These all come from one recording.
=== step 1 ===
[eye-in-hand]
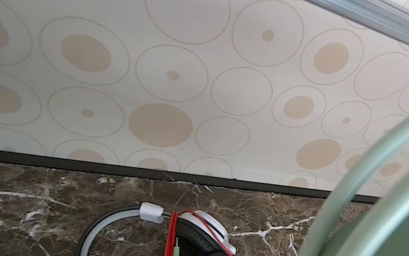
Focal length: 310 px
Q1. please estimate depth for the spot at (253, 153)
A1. 65.4 cm

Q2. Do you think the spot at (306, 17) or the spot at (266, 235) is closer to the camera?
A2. The spot at (306, 17)

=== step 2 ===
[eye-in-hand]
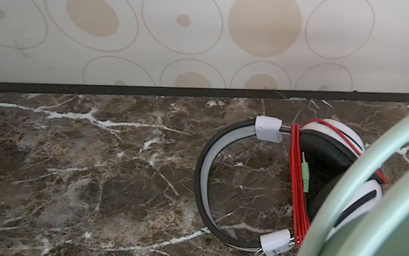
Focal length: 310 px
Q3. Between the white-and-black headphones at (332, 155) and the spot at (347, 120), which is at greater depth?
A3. The spot at (347, 120)

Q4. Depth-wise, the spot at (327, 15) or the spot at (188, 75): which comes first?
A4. The spot at (327, 15)

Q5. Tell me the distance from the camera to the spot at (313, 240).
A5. 8.1 cm

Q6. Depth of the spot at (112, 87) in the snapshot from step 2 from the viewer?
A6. 55.4 cm

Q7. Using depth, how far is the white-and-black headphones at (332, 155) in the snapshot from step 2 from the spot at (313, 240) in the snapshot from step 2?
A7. 27.4 cm

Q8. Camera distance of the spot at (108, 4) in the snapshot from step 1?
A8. 44.0 cm

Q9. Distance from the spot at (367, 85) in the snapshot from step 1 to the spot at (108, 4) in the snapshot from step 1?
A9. 40.5 cm

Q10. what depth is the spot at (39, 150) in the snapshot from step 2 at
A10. 48.0 cm

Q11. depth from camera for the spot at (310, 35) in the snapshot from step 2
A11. 45.3 cm

